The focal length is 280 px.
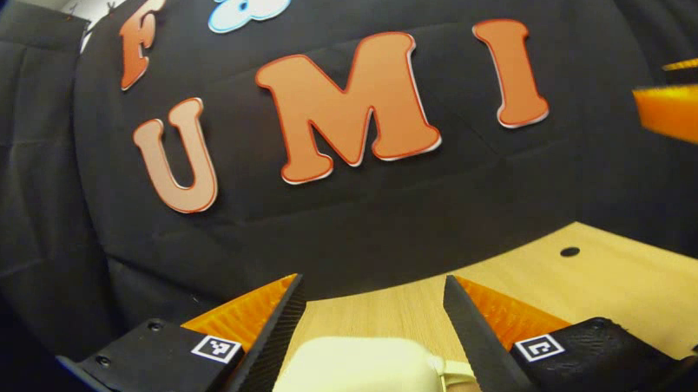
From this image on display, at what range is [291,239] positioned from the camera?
564 millimetres

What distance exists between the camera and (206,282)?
62.1 centimetres

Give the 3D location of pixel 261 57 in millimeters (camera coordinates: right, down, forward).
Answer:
(-173, -290, 448)

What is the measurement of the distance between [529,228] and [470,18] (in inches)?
20.58

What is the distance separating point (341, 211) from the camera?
537 millimetres

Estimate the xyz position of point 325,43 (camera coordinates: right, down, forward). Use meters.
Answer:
(-0.048, -0.311, 0.433)

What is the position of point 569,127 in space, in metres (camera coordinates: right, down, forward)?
(0.478, -0.153, 0.444)

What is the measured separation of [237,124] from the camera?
49.6 centimetres

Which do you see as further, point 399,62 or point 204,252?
point 204,252

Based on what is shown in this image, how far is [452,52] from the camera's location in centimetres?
42.5

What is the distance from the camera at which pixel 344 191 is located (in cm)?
52.2

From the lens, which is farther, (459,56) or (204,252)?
(204,252)

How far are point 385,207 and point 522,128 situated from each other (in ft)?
1.069

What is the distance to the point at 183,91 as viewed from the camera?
478mm

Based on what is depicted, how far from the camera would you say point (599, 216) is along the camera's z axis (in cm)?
48.4

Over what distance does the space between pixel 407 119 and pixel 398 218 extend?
0.216m

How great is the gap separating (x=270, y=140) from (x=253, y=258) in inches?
11.71

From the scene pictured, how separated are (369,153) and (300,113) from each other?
149 millimetres

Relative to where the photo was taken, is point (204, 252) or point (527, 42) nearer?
point (527, 42)

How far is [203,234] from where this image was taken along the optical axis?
58.0 cm

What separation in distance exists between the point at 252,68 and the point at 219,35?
13.0 cm
